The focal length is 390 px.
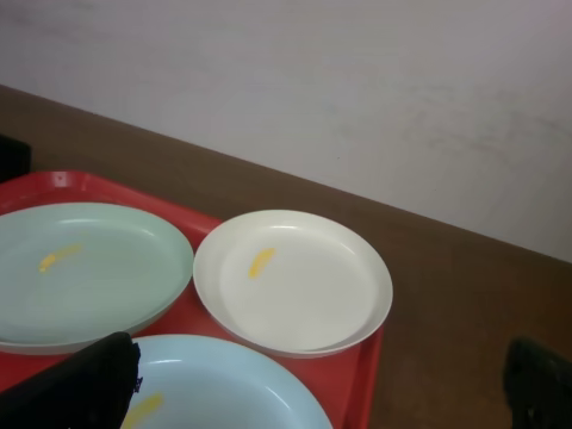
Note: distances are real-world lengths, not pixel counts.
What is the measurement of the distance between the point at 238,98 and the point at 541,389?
608mm

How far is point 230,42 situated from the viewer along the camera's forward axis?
59.3cm

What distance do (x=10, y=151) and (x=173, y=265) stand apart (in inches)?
9.70

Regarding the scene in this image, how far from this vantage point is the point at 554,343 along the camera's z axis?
1.288 feet

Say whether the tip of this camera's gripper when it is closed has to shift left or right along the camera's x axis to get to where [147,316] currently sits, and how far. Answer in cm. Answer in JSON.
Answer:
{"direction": "left", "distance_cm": 11.8}

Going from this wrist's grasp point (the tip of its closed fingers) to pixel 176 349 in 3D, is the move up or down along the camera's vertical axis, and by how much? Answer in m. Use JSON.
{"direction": "down", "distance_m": 0.062}

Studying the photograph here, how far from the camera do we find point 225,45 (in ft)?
1.963

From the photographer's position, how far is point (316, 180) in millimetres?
648

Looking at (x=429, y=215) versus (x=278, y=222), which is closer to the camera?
(x=278, y=222)

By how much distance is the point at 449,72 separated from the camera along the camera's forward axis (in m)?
0.527

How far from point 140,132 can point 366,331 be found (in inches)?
20.81

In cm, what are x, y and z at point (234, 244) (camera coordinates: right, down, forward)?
(-5.2, 3.1, 40.3)

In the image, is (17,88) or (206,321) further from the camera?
(17,88)

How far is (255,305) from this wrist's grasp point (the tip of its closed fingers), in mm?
262

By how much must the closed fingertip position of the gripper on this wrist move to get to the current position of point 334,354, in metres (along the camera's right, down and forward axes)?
(0.033, 0.083, 0.226)

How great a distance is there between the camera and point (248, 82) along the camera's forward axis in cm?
61.2

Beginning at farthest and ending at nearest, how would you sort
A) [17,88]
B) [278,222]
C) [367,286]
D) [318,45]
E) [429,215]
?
[17,88]
[429,215]
[318,45]
[278,222]
[367,286]

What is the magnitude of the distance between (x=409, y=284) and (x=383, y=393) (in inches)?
6.50

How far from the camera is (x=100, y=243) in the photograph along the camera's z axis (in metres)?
0.392

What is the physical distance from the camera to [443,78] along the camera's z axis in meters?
0.532

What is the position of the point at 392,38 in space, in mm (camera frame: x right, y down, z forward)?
(150, -247, 530)

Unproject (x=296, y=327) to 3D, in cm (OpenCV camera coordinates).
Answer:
(0.9, 9.8, 33.7)

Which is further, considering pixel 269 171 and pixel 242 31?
pixel 269 171

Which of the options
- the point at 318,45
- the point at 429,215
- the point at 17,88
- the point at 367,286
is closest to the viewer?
the point at 367,286

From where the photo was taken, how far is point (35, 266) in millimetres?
352

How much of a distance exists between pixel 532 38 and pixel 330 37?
27.2cm

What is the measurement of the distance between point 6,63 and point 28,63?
0.145 feet
